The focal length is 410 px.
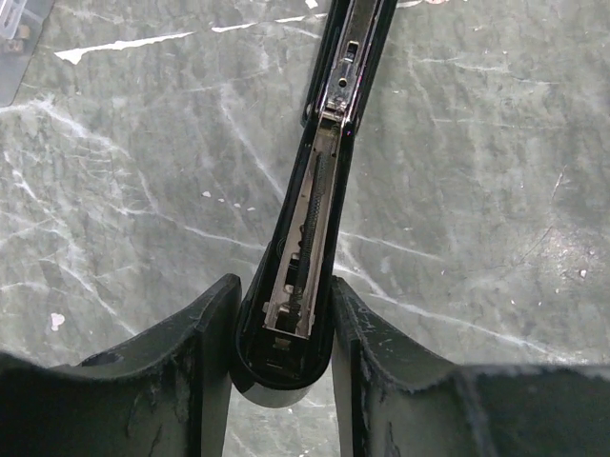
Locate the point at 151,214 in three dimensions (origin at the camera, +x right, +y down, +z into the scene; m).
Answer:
(-0.097, -0.009, 0.259)

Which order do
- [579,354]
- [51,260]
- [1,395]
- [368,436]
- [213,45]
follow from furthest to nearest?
[51,260]
[213,45]
[579,354]
[368,436]
[1,395]

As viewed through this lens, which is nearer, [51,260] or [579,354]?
[579,354]

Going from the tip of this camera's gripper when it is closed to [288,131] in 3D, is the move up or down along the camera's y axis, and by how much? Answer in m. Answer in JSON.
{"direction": "up", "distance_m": 0.075}

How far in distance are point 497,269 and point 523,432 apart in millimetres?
204

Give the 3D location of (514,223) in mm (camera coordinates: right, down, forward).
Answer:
(109, -3, 215)

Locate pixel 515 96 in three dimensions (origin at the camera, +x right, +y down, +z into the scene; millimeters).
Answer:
(110, -69, 216)

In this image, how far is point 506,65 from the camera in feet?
0.710

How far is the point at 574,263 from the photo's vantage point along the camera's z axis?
0.209m

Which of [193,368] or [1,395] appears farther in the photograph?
[193,368]

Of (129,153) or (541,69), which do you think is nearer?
(541,69)

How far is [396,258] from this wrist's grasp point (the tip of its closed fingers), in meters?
0.097

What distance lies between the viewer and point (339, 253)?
234mm

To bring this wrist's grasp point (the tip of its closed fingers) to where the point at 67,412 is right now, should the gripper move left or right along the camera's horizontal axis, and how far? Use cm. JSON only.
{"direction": "left", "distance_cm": 1.9}

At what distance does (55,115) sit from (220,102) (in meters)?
0.120

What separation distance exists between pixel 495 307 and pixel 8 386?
223 mm

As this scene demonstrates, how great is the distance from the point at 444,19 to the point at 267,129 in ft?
0.375

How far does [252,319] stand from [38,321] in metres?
0.224

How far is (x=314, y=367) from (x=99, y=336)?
0.199 m

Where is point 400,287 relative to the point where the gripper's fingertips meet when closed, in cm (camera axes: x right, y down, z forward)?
(6.0, 1.4, 7.7)

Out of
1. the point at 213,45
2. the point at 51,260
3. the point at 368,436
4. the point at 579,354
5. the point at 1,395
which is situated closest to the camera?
the point at 1,395

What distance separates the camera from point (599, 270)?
206 millimetres

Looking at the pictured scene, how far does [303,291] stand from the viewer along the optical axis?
5.26 inches

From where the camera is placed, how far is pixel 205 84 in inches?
9.94

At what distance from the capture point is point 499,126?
0.217m

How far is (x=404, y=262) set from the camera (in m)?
0.226

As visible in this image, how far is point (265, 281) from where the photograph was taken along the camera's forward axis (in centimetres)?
13.4
